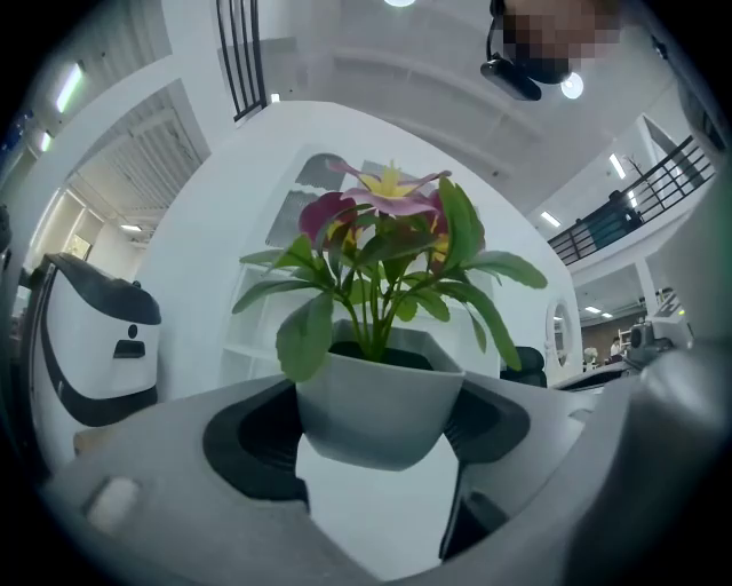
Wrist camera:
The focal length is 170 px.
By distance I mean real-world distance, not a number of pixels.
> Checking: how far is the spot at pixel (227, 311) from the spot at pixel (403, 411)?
About 20.8 in.
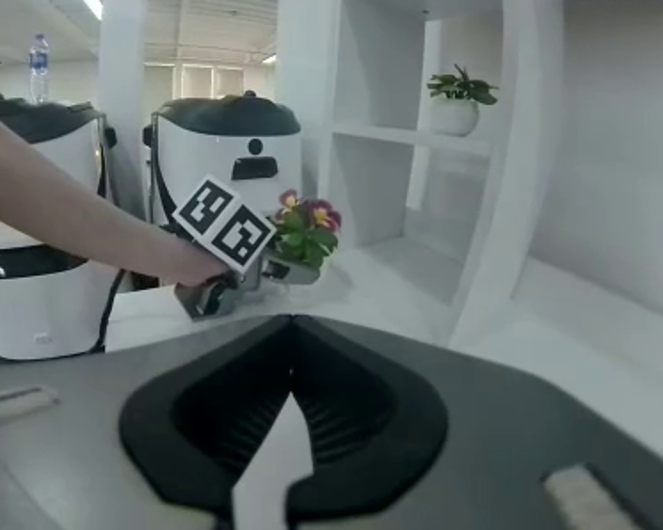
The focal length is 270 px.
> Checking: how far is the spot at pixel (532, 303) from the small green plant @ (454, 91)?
About 14.9 in.
